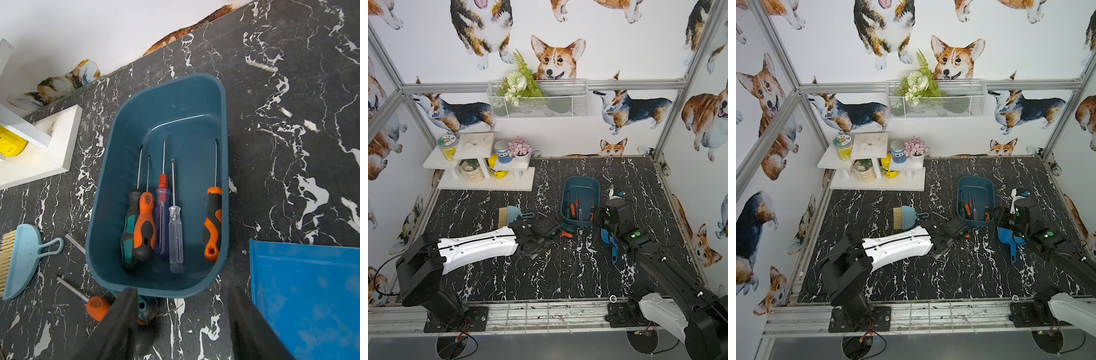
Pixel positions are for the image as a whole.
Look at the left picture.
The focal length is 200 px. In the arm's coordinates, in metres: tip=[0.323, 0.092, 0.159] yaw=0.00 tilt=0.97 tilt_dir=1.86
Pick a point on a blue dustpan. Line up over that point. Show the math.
Blue dustpan: pixel (333, 295)
Where the gripper would land: (236, 292)
Offset right in the image ≈ 0.086 m
Offset up in the image ≈ -0.001 m
Image right, in the arm's axes = (cos(yaw), sin(yaw)) = (cos(0.00), sin(0.00)) = (1.000, 0.000)
Image up, in the arm's axes = (-sin(yaw), cos(yaw)) = (0.000, 1.000)
Move = offset right × image right + offset up × image up = 0.086 × (1.000, 0.000) + (-0.001) × (0.000, 1.000) = (0.086, -0.001) m
New position = tip + move = (0.323, 0.092) + (0.086, -0.001) = (0.409, 0.091) m
Distance to move = √(0.086² + (-0.001)²) = 0.086 m
Lined up before moving (within 0.02 m)? 0.086 ≥ 0.02, so no
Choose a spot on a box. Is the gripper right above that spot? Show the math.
Box: pixel (168, 103)
Where the gripper would land: (236, 292)
Offset right in the image ≈ -0.070 m
Offset up in the image ≈ 0.242 m
Image right, in the arm's axes = (cos(yaw), sin(yaw)) = (cos(0.00), sin(0.00)) = (1.000, 0.000)
Image up, in the arm's axes = (-sin(yaw), cos(yaw)) = (0.000, 1.000)
Move = offset right × image right + offset up × image up = -0.070 × (1.000, 0.000) + 0.242 × (0.000, 1.000) = (-0.070, 0.242) m
New position = tip + move = (0.323, 0.092) + (-0.070, 0.242) = (0.253, 0.334) m
Distance to move = √((-0.070)² + 0.242²) = 0.252 m
Lined up (within 0.02 m)? 0.252 ≥ 0.02, so no
